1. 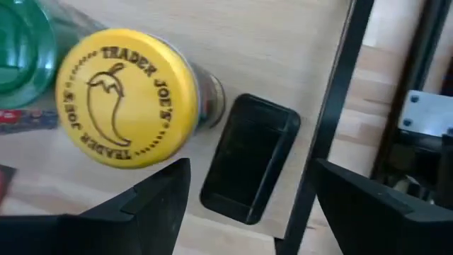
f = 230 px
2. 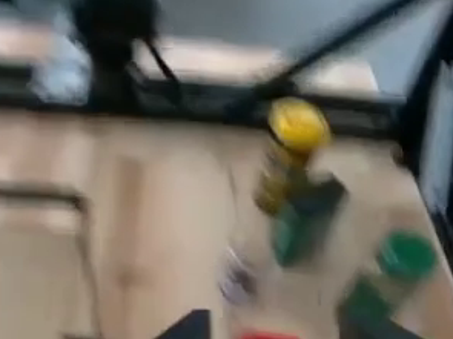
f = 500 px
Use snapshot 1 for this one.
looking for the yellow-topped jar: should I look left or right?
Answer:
left
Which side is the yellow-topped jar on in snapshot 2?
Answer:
right
